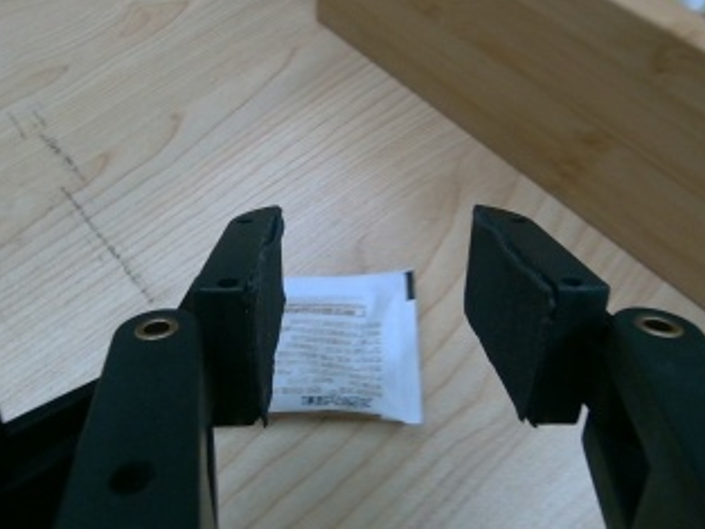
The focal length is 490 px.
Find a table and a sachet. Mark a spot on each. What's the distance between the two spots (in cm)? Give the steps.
Table: pixel (34, 158), depth ≈ 19.2 cm
Sachet: pixel (350, 350), depth ≈ 15.3 cm
Difference across the image ≈ 14.1 cm
Depth difference = 19.2 - 15.3 = 3.9 cm
Straight-line distance = √(difference across the image² + depth difference²) = √(14.1² + 3.9²) = 14.6 cm
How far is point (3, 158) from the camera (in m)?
0.191
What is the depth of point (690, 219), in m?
0.153
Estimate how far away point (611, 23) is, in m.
0.136
